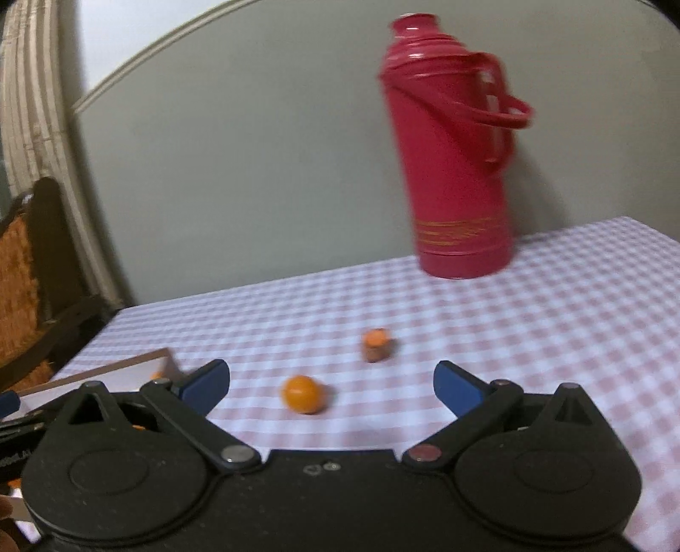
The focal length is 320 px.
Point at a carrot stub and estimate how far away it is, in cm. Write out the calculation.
Position in the image: (376, 345)
Endpoints: (375, 328), (380, 361)
Span in the image = sqrt((380 - 375)**2 + (361 - 328)**2) = 33 px
Physical span ~ 3.1 cm
Distance from the camera = focal length * physical span / span in the image = 320 * 3.1 / 33 = 30.1 cm
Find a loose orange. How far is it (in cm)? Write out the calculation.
Position in the image: (303, 394)
Endpoints: (281, 394), (324, 394)
Span in the image = 324 - 281 = 43 px
Physical span ~ 3.5 cm
Distance from the camera = focal length * physical span / span in the image = 320 * 3.5 / 43 = 26.0 cm
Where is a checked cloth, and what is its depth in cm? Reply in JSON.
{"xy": [553, 340], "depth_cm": 24.0}
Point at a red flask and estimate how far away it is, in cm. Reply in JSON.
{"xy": [455, 161], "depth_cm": 33.6}
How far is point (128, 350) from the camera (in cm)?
44.5
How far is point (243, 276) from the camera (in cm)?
62.0
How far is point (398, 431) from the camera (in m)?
0.211
